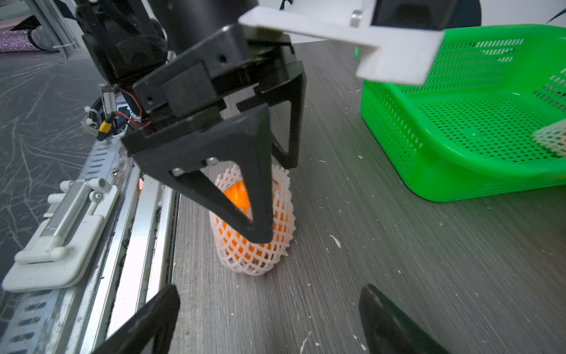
How much distance separates the camera from point (333, 17)? Answer: approx. 9.2 centimeters
How far back from the lens is point (464, 42)? Answer: approx. 34.6 centimeters
Find which of point (320, 184) and point (351, 140) lies farther from the camera. Answer: point (351, 140)
Is point (195, 255) more remote from the camera than point (370, 186)? Answer: nope
Give me the range from the camera to point (125, 122). Answer: approx. 32.0 centimeters
What's the spatial distance between point (195, 255) and point (370, 186)? Answer: approx. 22.9 centimeters
